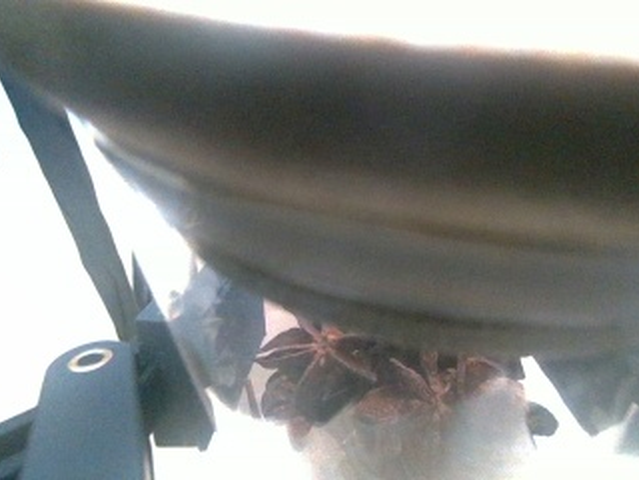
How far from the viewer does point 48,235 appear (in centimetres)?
33.4

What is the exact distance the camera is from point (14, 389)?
22.2 centimetres

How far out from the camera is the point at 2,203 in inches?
14.79

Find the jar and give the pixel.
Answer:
(410, 249)

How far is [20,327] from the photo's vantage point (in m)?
0.257

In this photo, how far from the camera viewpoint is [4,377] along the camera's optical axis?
228mm

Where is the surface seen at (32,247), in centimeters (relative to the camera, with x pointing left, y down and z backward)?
(20.2, 0.5, -32.1)

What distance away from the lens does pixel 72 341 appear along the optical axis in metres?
0.245

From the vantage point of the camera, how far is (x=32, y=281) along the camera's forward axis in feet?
0.949

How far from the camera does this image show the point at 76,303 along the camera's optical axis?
0.889ft
